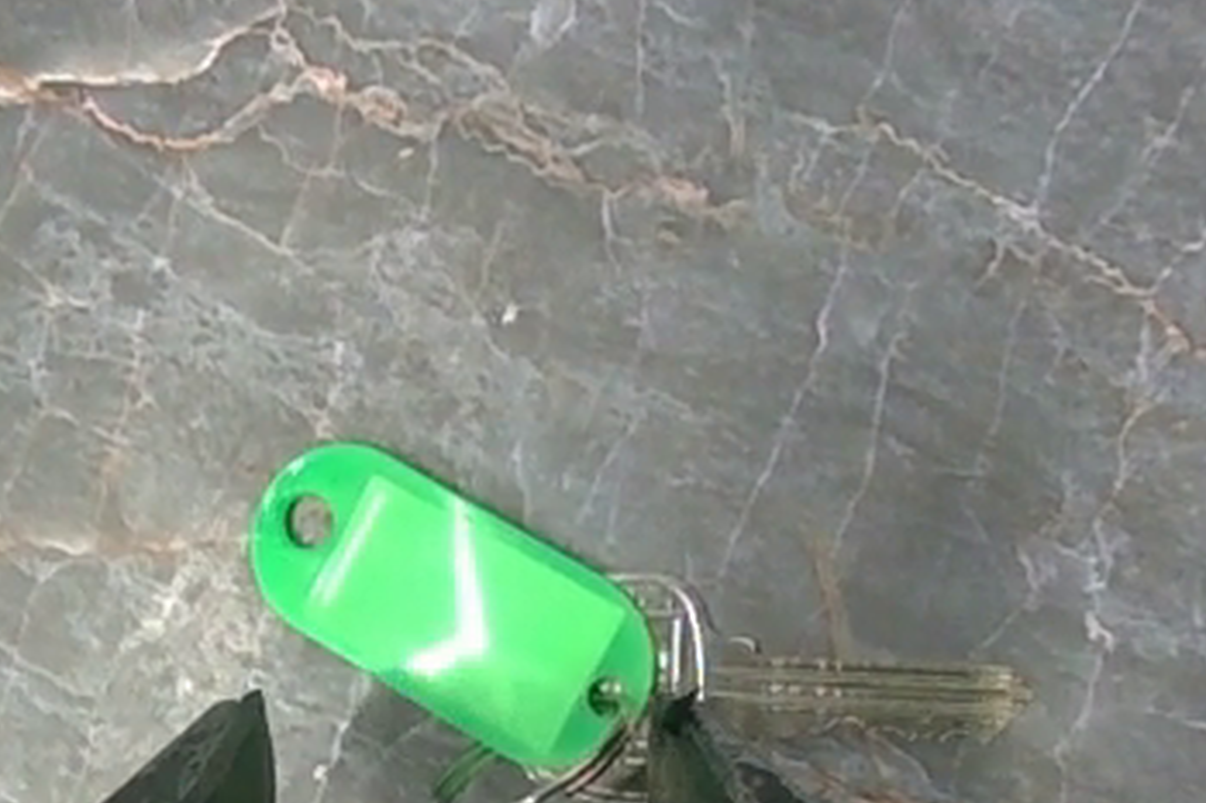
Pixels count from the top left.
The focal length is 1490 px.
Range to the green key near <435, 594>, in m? The camera is 0.161 metres from the green key near <435, 594>.
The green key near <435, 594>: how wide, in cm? Probably around 2.2 centimetres.
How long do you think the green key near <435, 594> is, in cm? Roughly 4.8 centimetres at its longest.
